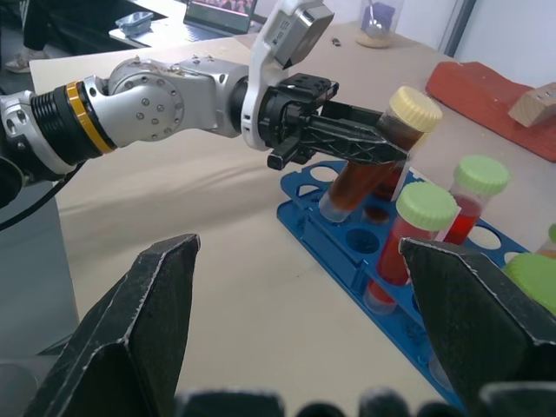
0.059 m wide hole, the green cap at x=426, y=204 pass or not yes
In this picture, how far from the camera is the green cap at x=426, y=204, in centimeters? The green cap at x=426, y=204 has a depth from the camera of 20.2 cm.
